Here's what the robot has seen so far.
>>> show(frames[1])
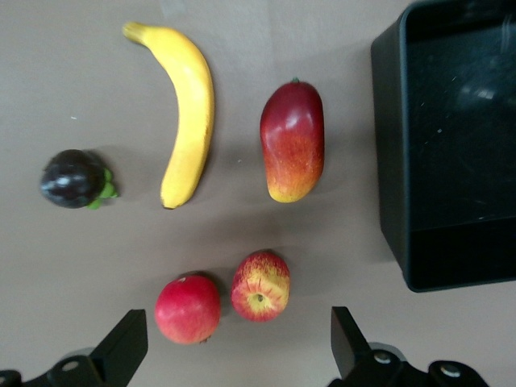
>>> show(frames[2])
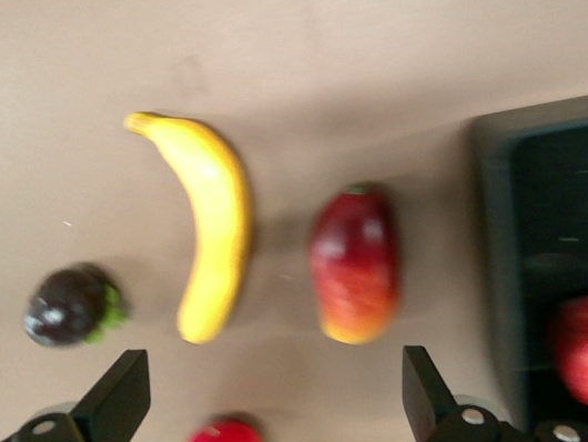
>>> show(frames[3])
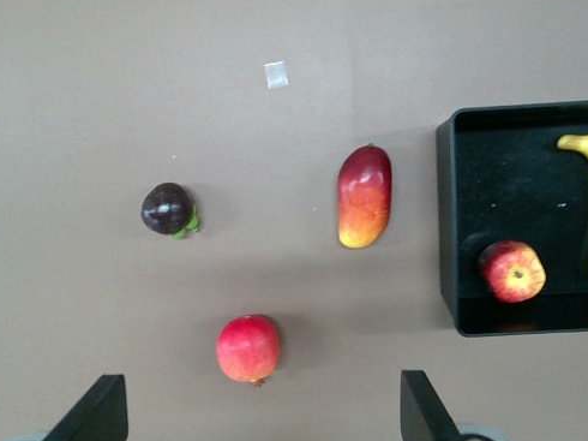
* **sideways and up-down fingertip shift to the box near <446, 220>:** 18.2 cm right and 1.5 cm up
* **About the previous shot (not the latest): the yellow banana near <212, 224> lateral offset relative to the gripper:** 5.6 cm left
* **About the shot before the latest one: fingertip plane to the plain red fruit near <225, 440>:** 19.2 cm
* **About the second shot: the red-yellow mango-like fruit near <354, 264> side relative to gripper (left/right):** right
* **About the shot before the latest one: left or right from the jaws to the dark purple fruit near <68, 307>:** left
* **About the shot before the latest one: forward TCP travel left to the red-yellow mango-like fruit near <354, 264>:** 11.9 cm
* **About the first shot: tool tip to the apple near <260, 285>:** 17.3 cm
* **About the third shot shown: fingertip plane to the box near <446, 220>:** 36.8 cm
